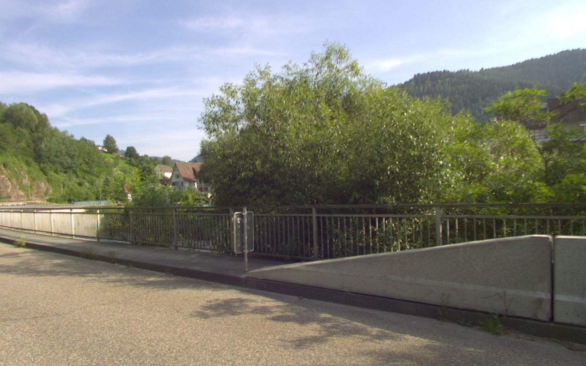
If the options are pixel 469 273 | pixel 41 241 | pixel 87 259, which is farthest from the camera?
pixel 41 241

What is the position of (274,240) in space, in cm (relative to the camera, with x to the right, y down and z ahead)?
(-44, 133, 937)

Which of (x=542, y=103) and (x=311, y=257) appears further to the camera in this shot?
(x=311, y=257)

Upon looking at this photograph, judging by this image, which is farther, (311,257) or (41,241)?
(41,241)

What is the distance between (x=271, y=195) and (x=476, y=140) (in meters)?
4.21

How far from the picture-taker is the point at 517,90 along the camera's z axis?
5.66 m

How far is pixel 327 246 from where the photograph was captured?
372 inches

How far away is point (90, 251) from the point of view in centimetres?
1085

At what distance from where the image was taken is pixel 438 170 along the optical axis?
7.73 meters

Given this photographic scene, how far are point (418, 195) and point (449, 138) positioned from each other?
1.25m

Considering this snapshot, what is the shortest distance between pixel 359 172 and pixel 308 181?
4.54 feet

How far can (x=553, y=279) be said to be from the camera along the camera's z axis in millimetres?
4573

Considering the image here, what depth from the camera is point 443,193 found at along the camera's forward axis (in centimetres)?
704

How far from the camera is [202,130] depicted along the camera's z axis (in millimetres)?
9930

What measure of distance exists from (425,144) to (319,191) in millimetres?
2185

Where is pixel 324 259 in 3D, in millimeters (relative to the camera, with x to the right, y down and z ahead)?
(613, 1498, 8006)

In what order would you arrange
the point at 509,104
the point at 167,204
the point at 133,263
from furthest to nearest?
the point at 167,204, the point at 133,263, the point at 509,104

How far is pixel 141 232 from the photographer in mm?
11886

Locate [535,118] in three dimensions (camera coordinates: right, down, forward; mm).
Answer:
(3348, -857, 5884)

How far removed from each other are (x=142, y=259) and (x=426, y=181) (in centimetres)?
693

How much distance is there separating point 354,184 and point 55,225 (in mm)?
14021

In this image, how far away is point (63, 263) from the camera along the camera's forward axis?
10572 mm

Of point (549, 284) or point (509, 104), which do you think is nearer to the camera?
point (549, 284)
